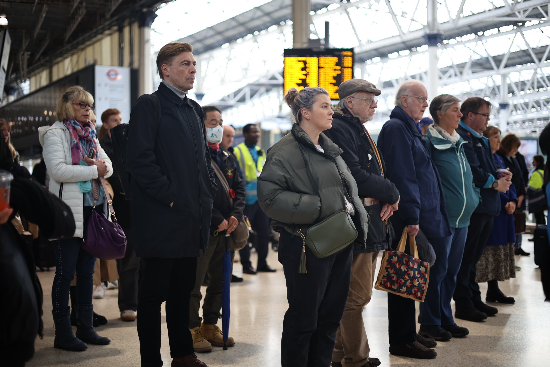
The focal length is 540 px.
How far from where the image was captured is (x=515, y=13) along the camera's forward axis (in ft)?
54.4

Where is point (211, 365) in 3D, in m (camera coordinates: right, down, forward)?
(-0.39, 1.12, 3.30)

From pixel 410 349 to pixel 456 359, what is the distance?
0.29m

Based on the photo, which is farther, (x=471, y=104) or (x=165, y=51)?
(x=471, y=104)

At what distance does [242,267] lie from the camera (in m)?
7.47

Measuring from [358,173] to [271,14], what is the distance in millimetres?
16741

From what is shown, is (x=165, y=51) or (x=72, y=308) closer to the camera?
(x=165, y=51)

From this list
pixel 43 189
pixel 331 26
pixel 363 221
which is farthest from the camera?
pixel 331 26

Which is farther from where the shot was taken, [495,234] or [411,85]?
[495,234]

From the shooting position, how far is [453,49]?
22.4 metres

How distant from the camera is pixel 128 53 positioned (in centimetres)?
1472

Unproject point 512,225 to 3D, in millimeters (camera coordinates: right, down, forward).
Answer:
(2443, 433, 5547)

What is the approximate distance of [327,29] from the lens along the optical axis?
824 cm

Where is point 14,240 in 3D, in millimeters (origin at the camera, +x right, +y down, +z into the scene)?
(-982, 216, 2029)

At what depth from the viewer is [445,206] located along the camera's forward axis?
3840mm

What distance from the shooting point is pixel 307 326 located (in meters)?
2.59

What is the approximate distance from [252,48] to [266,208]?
63.7ft

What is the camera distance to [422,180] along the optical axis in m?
3.59

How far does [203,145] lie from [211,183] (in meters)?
0.22

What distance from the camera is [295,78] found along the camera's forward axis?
745 centimetres

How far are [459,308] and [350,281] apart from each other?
205cm

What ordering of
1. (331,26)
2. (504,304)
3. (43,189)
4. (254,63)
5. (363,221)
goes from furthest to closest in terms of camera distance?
(254,63) → (331,26) → (504,304) → (363,221) → (43,189)

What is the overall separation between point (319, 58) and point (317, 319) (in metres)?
5.43
